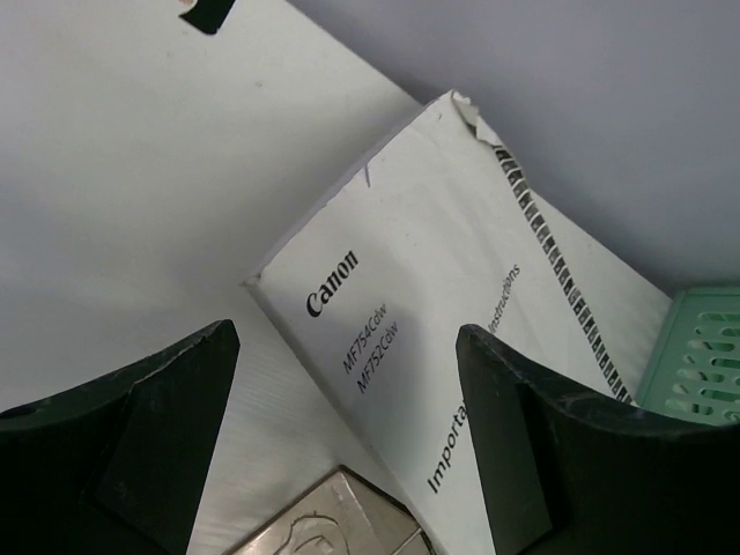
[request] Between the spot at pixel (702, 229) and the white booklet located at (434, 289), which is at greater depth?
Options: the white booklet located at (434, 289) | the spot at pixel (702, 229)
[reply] the spot at pixel (702, 229)
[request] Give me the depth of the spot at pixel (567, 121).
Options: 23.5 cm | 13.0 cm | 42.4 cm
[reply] 23.5 cm
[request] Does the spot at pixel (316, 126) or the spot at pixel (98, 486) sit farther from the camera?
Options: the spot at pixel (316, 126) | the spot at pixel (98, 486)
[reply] the spot at pixel (316, 126)
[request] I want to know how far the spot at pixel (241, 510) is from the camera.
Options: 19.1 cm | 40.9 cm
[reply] 19.1 cm
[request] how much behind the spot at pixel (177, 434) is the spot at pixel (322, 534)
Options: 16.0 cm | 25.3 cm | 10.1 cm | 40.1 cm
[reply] 10.1 cm
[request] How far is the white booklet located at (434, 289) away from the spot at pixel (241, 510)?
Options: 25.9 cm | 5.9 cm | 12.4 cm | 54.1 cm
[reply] 12.4 cm
